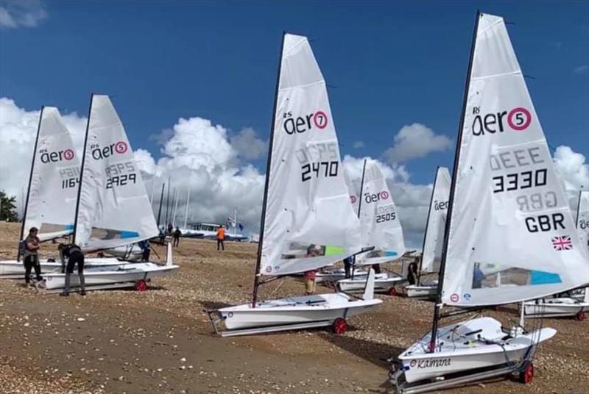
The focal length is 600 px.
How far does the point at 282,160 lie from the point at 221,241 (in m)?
28.0

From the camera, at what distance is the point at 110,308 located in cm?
1370

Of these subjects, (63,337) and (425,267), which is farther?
(425,267)

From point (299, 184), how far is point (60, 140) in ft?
31.9

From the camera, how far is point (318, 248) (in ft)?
42.5

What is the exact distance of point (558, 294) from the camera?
9414 millimetres

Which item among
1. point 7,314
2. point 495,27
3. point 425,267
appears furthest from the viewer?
point 425,267

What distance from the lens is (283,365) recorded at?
10.0 metres

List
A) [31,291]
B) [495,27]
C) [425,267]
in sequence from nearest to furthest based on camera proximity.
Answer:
[495,27], [31,291], [425,267]

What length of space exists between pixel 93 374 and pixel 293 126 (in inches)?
267

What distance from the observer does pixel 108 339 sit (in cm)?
1055

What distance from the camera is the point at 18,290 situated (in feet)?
49.6

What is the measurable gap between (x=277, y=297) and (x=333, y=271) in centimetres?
581

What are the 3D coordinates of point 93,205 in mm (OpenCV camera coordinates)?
(-5809, 245, 17281)

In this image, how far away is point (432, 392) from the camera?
29.6 feet

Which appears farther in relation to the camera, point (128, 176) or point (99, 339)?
point (128, 176)

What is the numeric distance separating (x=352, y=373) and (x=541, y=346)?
6.95 metres

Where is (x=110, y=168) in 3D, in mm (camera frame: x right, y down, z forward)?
(-5398, -830, 17469)

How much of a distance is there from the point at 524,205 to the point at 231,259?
84.6 ft

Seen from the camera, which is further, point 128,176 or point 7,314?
point 128,176

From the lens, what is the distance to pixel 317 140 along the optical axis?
13172 millimetres

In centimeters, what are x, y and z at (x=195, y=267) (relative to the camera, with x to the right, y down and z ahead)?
(-434, 312, 2617)

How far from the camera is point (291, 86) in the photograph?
13117mm
